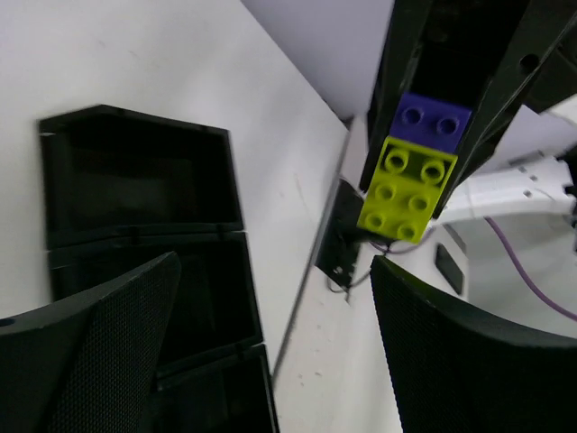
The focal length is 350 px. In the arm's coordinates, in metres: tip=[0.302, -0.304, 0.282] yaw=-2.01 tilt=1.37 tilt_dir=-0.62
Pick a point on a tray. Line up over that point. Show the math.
Tray: at (136, 180)
Going straight down, the gripper lands at: (95, 319)
Error right in the image ≈ 0.008 m
Error up in the image ≈ 0.152 m
Image right, in the arm's axes = (cos(yaw), sin(yaw)) = (cos(-2.01), sin(-2.01)) = (-0.425, -0.905)
Image up, in the arm's axes = (-sin(yaw), cos(yaw)) = (0.905, -0.425)
Move = error right · image right + error up · image up = 0.008 · (-0.425, -0.905) + 0.152 · (0.905, -0.425) = (0.134, -0.072) m
Goal = tip + move = (0.302, -0.304) + (0.134, -0.072) = (0.436, -0.376) m
Distance to move = √(0.134² + (-0.072)²) = 0.152 m
Already lined up (within 0.02 m)? 0.152 ≥ 0.02, so no
